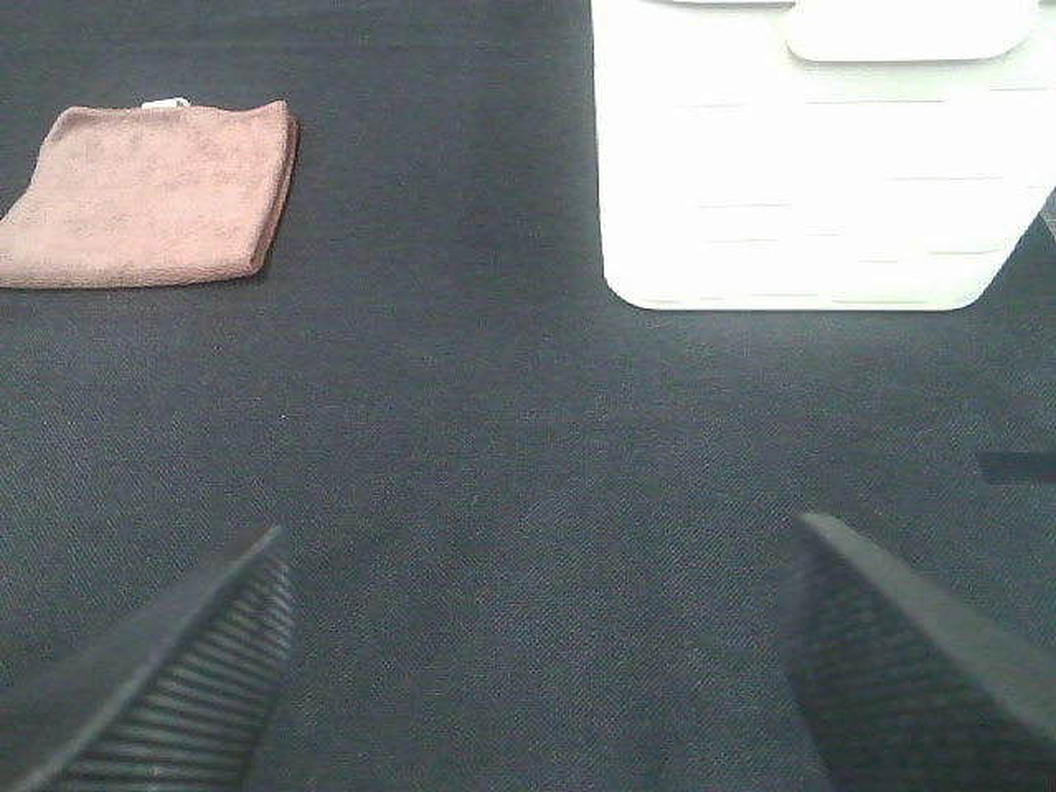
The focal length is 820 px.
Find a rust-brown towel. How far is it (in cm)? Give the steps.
Pixel: (162, 197)
Edges: (20, 199), (285, 192)
Apparent span = √((285 - 20)² + (199 - 192)²) = 265 px
True span ≈ 17.2 cm
Depth = focal length × true span / apparent span = 820 × 17.2 / 265 = 53.2 cm
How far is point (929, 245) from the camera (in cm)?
42.3
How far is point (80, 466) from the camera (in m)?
0.42
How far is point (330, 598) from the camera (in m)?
0.38
